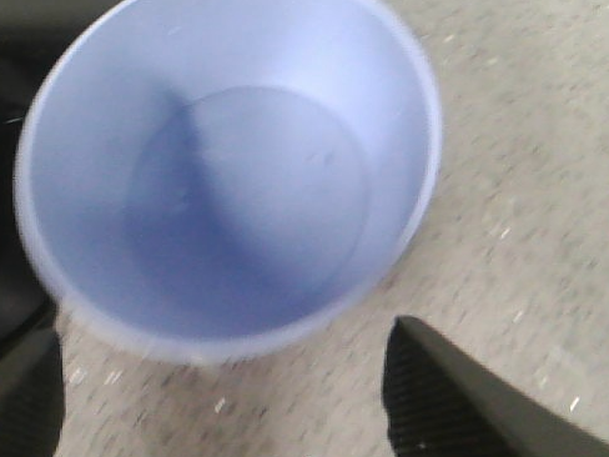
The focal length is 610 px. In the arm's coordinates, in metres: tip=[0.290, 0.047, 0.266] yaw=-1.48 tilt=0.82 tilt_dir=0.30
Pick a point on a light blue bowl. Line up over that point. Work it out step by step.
Light blue bowl: pixel (231, 142)
Spot straight below the gripper: (308, 427)
Error right in the picture ≈ -0.021 m
Error up in the picture ≈ 0.118 m
Picture right, in the arm's axes = (cos(yaw), sin(yaw)) = (cos(-1.48), sin(-1.48)) = (0.091, -0.996)
Picture up, in the arm's axes = (-sin(yaw), cos(yaw)) = (0.996, 0.091)
Move = error right × picture right + error up × picture up = -0.021 × (0.091, -0.996) + 0.118 × (0.996, 0.091) = (0.116, 0.032) m
Goal = tip + move = (0.290, 0.047) + (0.116, 0.032) = (0.406, 0.079) m
Length of the move = √(0.116² + 0.032²) = 0.120 m
Lined up already (within 0.02 m)? 0.120 ≥ 0.02, so no
